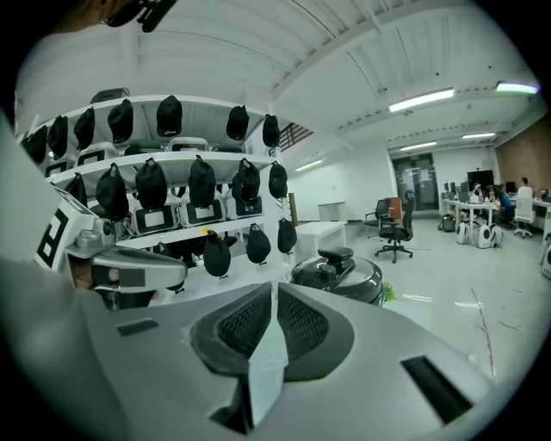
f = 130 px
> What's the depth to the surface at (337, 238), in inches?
Looks like 72.2 inches.
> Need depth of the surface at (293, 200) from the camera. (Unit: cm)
453.8 centimeters, roughly.
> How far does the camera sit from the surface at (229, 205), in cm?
About 94.9 centimeters from the camera.
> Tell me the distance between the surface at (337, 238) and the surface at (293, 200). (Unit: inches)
It's about 113.9 inches.
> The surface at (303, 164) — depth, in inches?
Approximately 201.2 inches.
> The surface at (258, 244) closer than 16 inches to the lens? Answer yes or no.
no
